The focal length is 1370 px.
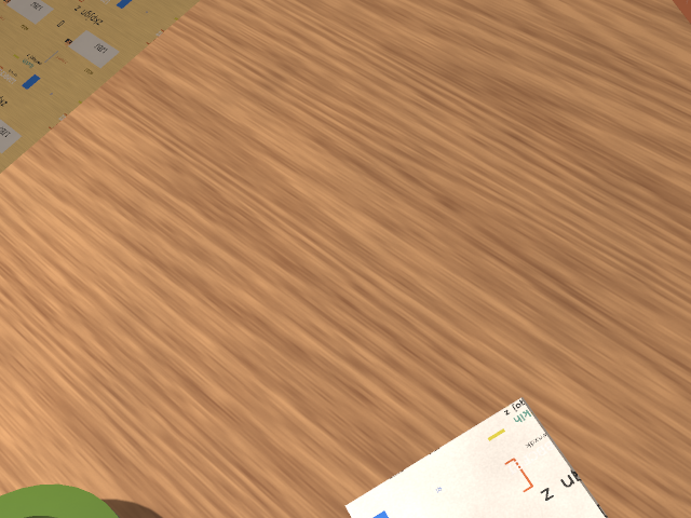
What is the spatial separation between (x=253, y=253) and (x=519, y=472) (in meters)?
0.29

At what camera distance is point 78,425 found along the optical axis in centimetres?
64.3

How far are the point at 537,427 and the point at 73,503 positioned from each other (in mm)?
247

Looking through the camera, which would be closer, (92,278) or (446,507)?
(446,507)

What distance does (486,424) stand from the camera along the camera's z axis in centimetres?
42.5

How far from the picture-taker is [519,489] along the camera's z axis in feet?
1.34

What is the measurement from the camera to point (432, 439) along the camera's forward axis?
575mm

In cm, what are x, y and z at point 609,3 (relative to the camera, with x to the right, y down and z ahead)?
(13.4, -13.0, 69.5)

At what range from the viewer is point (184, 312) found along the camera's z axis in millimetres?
663

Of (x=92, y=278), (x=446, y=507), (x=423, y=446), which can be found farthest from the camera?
(x=92, y=278)

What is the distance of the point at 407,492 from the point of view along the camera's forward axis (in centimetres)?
41.9

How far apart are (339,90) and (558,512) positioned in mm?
367

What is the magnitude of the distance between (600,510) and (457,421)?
0.18m

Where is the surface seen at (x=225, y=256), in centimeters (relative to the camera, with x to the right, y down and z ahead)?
(-5.9, -0.1, 67.7)

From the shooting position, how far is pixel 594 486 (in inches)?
21.16

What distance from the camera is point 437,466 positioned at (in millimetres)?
421

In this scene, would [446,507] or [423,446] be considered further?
[423,446]

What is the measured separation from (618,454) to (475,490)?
14.7cm

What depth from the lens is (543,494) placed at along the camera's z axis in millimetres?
404

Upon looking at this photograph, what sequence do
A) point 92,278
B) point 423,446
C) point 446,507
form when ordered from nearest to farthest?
1. point 446,507
2. point 423,446
3. point 92,278

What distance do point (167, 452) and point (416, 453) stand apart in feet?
0.38

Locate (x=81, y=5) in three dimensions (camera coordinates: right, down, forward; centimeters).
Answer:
(-44.4, -42.6, 232.5)
